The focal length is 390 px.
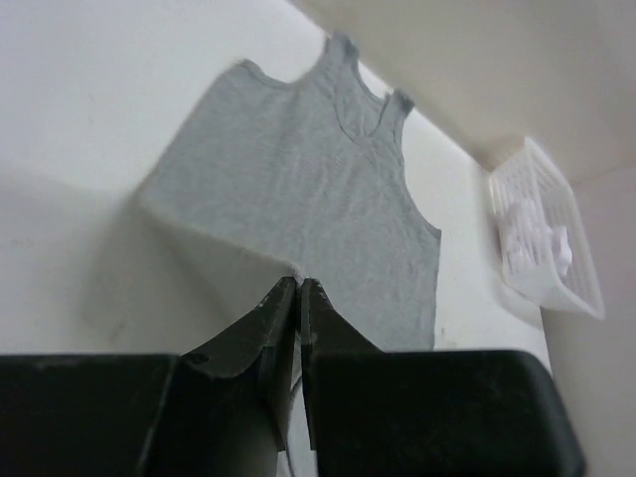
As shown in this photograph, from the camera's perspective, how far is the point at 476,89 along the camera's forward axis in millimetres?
730

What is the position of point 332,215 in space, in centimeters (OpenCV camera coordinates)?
(2.4, -3.2, 42.9)

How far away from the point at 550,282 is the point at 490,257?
109 mm

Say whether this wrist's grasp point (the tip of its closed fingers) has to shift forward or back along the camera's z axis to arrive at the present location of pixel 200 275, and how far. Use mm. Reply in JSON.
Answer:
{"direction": "forward", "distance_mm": 198}

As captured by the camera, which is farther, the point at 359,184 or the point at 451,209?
the point at 451,209

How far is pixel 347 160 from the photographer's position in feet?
1.609

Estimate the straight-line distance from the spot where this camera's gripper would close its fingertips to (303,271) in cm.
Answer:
21.9

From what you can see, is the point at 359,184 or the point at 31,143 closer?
the point at 31,143

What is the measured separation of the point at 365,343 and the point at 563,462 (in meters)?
0.055

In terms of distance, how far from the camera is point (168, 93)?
0.397m

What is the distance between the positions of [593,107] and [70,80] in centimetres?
86.2

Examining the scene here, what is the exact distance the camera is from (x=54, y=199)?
300mm

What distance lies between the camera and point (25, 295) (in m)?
0.269

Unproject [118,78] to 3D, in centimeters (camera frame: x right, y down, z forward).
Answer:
(-18.3, -15.9, 36.7)

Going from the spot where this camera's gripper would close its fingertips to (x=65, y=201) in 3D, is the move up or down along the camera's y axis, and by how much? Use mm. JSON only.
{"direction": "up", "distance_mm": 50}

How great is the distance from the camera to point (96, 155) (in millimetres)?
332

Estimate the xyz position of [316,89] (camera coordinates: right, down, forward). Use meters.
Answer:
(0.008, -0.214, 0.536)

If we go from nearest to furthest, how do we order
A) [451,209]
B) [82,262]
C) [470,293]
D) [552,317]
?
[82,262] < [470,293] < [451,209] < [552,317]

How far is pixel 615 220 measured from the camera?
84.0 cm

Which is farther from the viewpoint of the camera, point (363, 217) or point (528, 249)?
point (528, 249)

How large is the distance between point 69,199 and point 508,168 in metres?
0.821

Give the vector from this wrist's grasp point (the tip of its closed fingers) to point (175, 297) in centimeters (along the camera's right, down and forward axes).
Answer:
(-11.3, 3.0, 18.7)

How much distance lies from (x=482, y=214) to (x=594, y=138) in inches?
11.49

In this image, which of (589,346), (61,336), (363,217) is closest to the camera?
(61,336)

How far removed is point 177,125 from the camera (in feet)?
1.286

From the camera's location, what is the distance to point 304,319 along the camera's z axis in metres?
0.102

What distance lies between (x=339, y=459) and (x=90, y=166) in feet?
1.183
